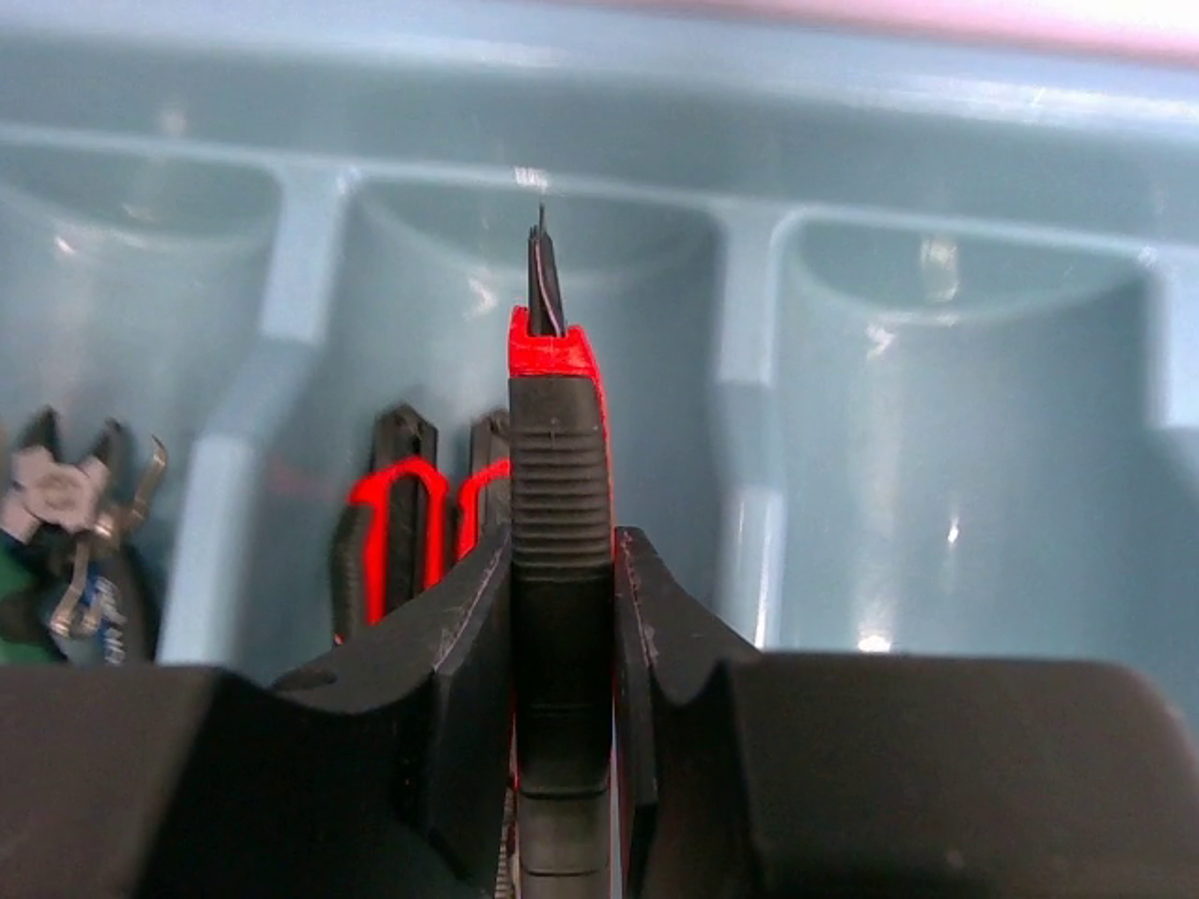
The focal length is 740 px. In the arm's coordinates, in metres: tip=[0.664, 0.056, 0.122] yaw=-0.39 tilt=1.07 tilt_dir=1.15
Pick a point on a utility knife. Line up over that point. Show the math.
Utility knife: at (561, 450)
Where the gripper would land: (565, 544)
Offset right in the picture ≈ -0.001 m
Offset up in the picture ≈ 0.013 m
Picture right, in the arm's axes = (cos(yaw), sin(yaw)) = (cos(-0.39), sin(-0.39)) = (0.925, -0.380)
Picture up, in the arm's axes = (-sin(yaw), cos(yaw)) = (0.380, 0.925)
Move = offset right * picture right + offset up * picture up = -0.001 * (0.925, -0.380) + 0.013 * (0.380, 0.925) = (0.004, 0.012) m
Goal = tip + move = (0.664, 0.056) + (0.004, 0.012) = (0.668, 0.068) m
Length of the move = sqrt(0.004^2 + 0.012^2) = 0.013 m
Lined up before the move (within 0.02 m)? 0.013 < 0.02, so yes
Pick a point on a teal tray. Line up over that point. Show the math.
Teal tray: at (750, 300)
Where the gripper would land: (565, 544)
Offset right in the picture ≈ 0.048 m
Offset up in the picture ≈ 0.065 m
Picture right, in the arm's axes = (cos(yaw), sin(yaw)) = (cos(-0.39), sin(-0.39)) = (0.925, -0.380)
Picture up, in the arm's axes = (-sin(yaw), cos(yaw)) = (0.380, 0.925)
Move = offset right * picture right + offset up * picture up = 0.048 * (0.925, -0.380) + 0.065 * (0.380, 0.925) = (0.069, 0.042) m
Goal = tip + move = (0.664, 0.056) + (0.069, 0.042) = (0.733, 0.098) m
Length of the move = sqrt(0.069^2 + 0.042^2) = 0.081 m
Lined up before the move (within 0.02 m)? 0.081 >= 0.02, so no
